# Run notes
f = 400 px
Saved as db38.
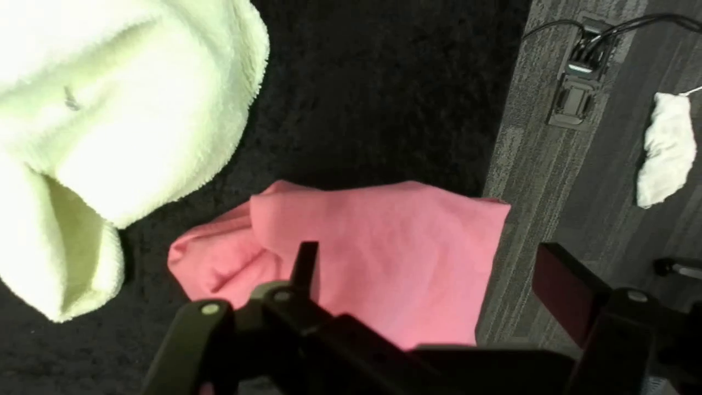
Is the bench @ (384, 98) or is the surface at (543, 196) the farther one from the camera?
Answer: The surface at (543, 196).
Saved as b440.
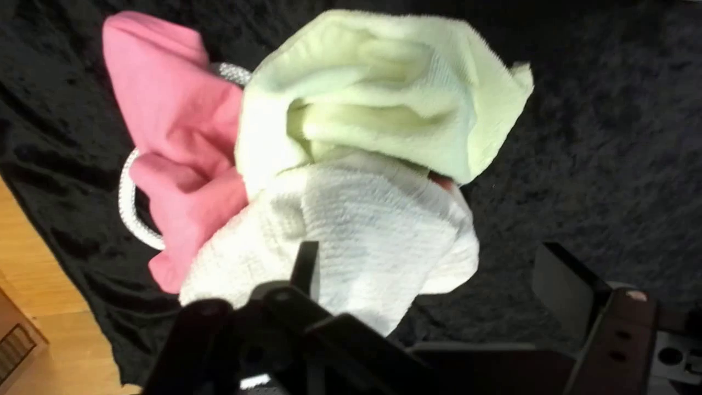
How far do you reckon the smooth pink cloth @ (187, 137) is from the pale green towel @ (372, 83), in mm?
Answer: 141 mm.
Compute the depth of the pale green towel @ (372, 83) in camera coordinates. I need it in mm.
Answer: 262 mm.
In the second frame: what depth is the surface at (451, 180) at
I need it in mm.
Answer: 285 mm.
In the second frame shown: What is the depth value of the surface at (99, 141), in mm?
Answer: 374 mm.
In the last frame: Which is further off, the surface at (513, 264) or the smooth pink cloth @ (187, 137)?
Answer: The surface at (513, 264).
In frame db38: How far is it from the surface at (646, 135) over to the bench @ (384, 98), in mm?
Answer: 1528 mm.
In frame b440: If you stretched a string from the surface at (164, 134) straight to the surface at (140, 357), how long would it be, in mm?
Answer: 357 mm.
